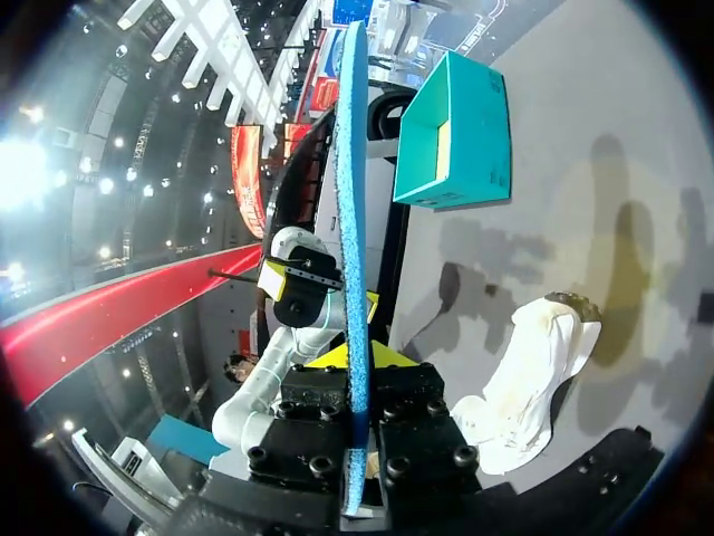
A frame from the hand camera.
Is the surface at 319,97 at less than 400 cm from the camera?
no
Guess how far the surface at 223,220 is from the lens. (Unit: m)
6.589 m
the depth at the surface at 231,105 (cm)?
528.4 cm
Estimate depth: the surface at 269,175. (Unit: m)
6.395 m
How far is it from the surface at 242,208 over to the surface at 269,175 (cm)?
127.3 cm
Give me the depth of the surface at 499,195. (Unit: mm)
376 mm
